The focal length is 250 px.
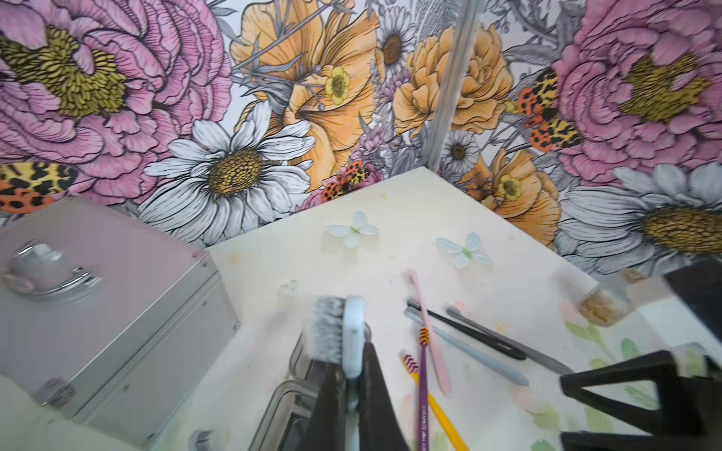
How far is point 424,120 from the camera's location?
72.1cm

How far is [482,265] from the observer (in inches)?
20.25

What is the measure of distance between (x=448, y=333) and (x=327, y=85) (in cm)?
47.2

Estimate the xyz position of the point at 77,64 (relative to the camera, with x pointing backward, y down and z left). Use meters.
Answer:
(-0.301, -0.172, 0.329)

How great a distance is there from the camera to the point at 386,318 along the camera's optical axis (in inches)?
16.59

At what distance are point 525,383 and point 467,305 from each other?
125 millimetres

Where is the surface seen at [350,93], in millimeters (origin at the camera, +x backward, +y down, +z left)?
(-535, -248, 6)

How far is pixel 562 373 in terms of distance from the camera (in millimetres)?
370

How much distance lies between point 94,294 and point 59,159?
0.694ft

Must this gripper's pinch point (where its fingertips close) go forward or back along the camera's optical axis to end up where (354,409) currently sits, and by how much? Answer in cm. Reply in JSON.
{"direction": "back", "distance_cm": 2.6}

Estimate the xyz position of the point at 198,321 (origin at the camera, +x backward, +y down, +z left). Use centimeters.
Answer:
(-30.6, 11.6, 18.7)

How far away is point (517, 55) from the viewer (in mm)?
546

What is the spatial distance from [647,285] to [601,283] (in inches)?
2.11

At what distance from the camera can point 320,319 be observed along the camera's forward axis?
8.0cm

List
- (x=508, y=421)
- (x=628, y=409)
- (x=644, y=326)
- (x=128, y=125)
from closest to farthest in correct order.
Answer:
1. (x=628, y=409)
2. (x=508, y=421)
3. (x=128, y=125)
4. (x=644, y=326)

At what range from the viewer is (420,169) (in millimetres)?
780

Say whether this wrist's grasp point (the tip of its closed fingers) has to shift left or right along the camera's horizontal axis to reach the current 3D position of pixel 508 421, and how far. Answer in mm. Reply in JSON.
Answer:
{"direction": "right", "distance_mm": 201}

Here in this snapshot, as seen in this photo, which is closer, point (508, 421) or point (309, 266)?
point (508, 421)

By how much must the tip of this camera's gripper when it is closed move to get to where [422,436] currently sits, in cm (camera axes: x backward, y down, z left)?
(-20.7, 19.4, -8.3)

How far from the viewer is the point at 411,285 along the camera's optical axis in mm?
472

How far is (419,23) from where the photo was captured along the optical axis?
54.3cm

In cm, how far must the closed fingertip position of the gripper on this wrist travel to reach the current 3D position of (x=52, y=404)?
25.9

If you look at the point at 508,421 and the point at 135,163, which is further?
the point at 135,163

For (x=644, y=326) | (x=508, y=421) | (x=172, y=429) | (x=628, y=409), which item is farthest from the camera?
(x=644, y=326)

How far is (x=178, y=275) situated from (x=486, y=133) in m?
0.711

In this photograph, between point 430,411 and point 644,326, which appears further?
point 644,326

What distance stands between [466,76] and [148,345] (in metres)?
0.789
